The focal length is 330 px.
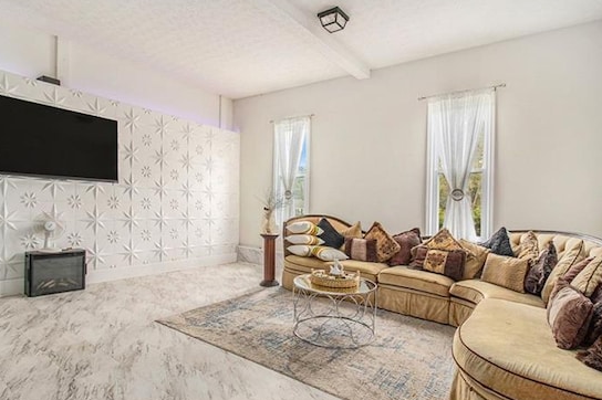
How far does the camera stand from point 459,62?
4.34m

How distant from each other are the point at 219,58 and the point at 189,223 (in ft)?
8.81

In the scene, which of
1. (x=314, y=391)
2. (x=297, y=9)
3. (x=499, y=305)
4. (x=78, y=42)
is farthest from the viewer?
(x=78, y=42)

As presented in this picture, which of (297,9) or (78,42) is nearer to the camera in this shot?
(297,9)

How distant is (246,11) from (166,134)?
252cm

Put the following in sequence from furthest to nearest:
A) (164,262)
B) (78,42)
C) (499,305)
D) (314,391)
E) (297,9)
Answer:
(164,262)
(78,42)
(297,9)
(499,305)
(314,391)

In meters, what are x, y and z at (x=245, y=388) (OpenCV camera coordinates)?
(-0.35, 1.17, 2.03)

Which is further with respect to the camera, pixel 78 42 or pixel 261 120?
pixel 261 120

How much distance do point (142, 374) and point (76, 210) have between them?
3056 mm

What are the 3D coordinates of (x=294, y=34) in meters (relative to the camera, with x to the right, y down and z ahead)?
(-0.08, -1.94, 3.99)

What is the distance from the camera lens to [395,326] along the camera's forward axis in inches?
124

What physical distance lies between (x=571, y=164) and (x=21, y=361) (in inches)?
208

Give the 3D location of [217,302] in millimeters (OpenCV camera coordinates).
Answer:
(-963, 1178, 3789)

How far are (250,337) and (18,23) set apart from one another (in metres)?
4.48

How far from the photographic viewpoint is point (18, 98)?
3760mm

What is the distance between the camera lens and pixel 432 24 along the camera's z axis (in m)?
3.75

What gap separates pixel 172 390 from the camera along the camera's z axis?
6.48ft

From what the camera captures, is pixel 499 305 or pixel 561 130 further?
pixel 561 130

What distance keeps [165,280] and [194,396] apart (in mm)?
3149

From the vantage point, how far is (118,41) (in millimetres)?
4279

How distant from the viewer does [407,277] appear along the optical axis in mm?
3460

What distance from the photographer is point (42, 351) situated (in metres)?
2.41

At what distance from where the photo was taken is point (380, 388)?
2.07m
